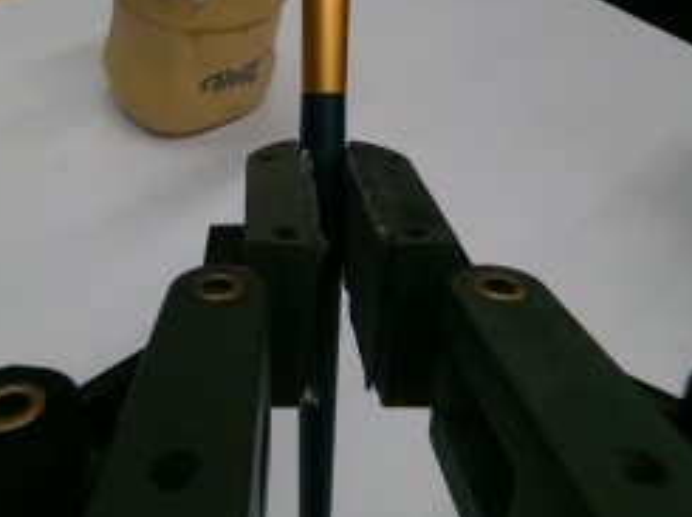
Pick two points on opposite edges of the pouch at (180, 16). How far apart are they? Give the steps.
True size ≈ 7.2 cm
Endpoints: (115, 10), (277, 27)
Size in pixels = √((277 − 115)² + (27 − 10)²) = 163 px
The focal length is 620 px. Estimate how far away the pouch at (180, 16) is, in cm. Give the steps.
Distance = focal length × true size / size in pixels = 620 × 7.2 / 163 = 27.4 cm
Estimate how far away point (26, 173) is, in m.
0.267
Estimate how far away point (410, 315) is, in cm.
7.8
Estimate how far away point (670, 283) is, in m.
0.280
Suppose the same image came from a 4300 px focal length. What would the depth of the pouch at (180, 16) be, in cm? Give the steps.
Distance = focal length × true size / size in pixels = 4300 × 7.2 / 163 = 189.9 cm
